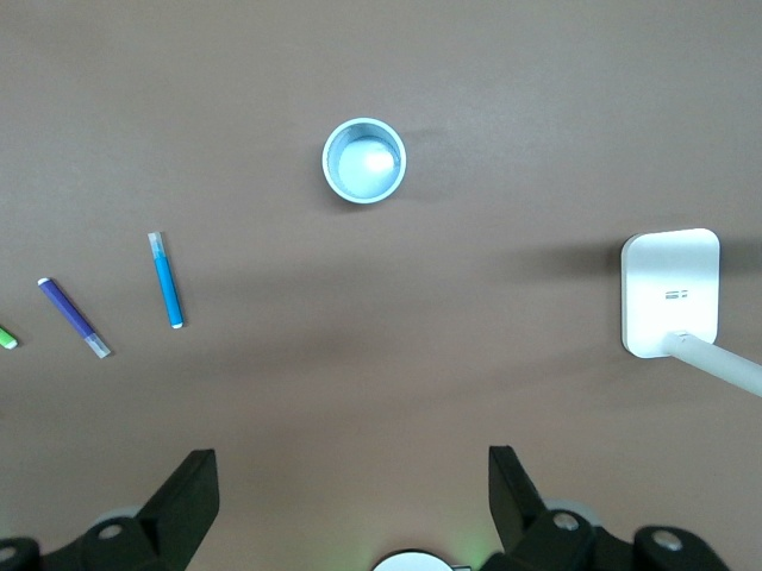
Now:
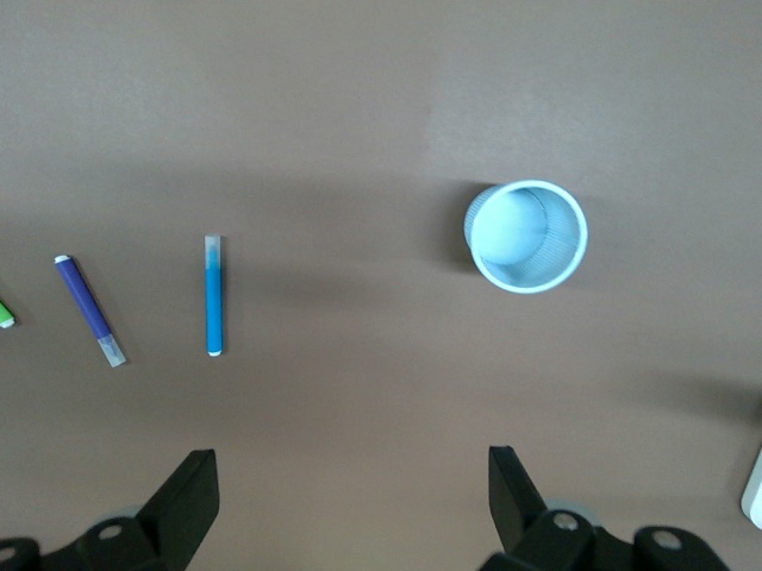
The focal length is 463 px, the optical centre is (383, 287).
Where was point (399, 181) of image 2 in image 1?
[281, 154]
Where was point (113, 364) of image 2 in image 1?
[101, 356]
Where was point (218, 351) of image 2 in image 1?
[180, 323]
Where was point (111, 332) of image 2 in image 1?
[93, 331]
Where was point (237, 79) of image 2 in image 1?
[143, 109]
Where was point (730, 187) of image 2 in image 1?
[523, 95]
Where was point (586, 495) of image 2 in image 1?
[501, 369]
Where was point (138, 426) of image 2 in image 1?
[133, 406]
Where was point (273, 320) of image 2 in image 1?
[216, 288]
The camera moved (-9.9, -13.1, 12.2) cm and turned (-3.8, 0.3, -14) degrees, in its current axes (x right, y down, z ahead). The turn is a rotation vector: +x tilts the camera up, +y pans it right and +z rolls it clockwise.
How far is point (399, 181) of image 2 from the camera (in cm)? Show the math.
Match in image 1: (281, 154)
Lens distortion: small
With the camera's turn undone = (281, 154) rotated by (3.8, -0.3, 14) degrees = (316, 98)
Shift in x = 316 - 399 = -83 px
Pixels from centre = 316 - 383 = -67 px
Depth = (focal length * move right - pixels from centre * move ahead) / shift = (463 * (-9.9) - (-67) * 12.2) / (-83) = (-4583.7 - (-817.4)) / (-83) = -3766.3 / (-83) = 45.4 cm
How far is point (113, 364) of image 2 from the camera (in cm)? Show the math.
Match in image 1: (101, 356)
Lens distortion: small
With the camera's turn undone = (101, 356) rotated by (3.8, -0.3, 14) degrees = (94, 255)
Shift in y = 255 - 364 = -109 px
Pixels from centre = 255 - 287 = -32 px
Depth = (focal length * move down - pixels from centre * move ahead) / shift = (463 * (-13.1) - (-32) * 12.2) / (-109) = (-6065.3 - (-390.4)) / (-109) = -5674.9 / (-109) = 52.1 cm
